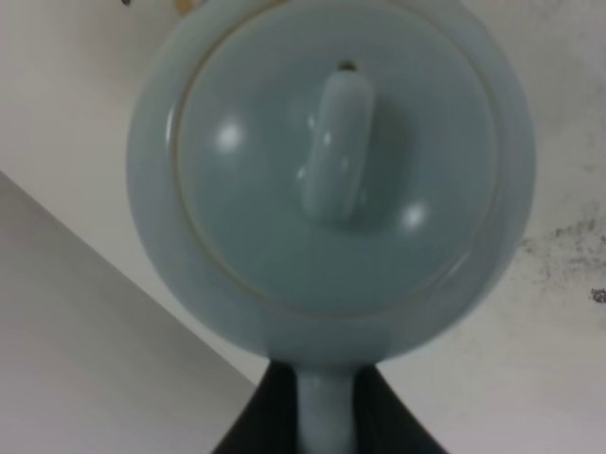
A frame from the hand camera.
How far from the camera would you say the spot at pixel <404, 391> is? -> 38.0 centimetres
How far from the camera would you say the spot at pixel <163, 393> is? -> 46.4 centimetres
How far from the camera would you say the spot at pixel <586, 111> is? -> 19.6 centimetres
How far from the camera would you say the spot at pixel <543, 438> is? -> 35.2 centimetres
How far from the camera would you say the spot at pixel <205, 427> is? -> 47.2 centimetres
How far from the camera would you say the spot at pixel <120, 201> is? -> 35.7 centimetres
